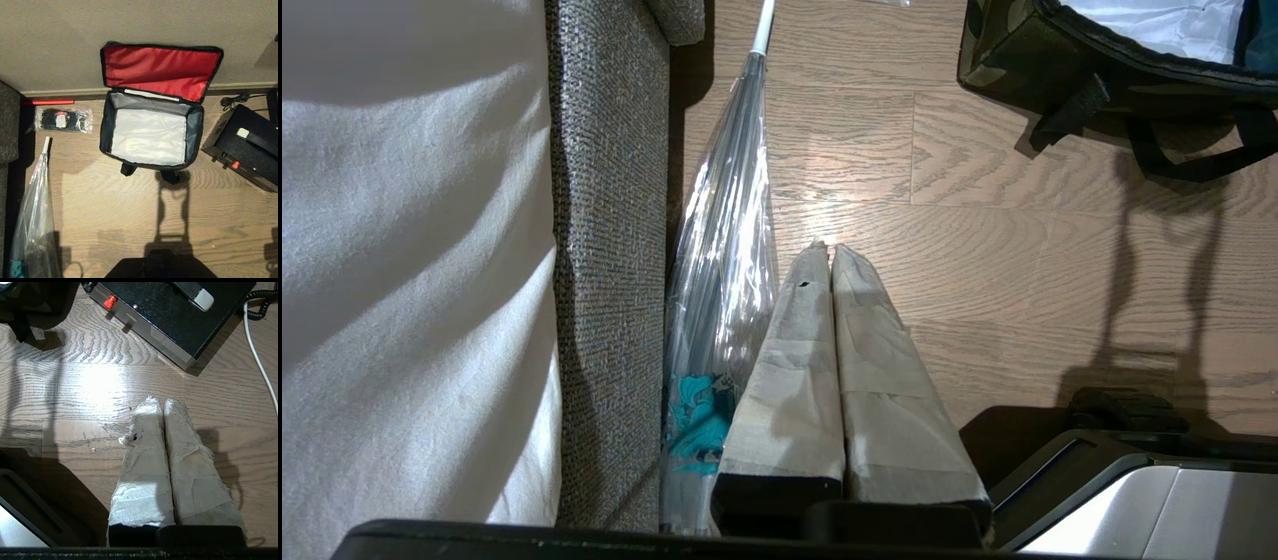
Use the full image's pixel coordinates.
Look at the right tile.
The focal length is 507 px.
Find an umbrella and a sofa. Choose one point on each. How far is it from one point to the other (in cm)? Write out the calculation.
Umbrella: at (725, 256), depth ≈ 54.1 cm
Sofa: at (610, 234), depth ≈ 32.4 cm
Offset in the image plane ≈ 5.1 cm
Depth offset = 54.1 − 32.4 = 21.7 cm
Straight-line distance = √(offset in the image plane² + depth offset²) = √(5.1² + 21.7²) = 22.3 cm
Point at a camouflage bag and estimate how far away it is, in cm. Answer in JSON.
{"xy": [1004, 55], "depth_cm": 49.4}
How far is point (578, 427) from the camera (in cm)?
28.9
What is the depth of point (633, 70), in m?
0.362
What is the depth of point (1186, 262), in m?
0.578
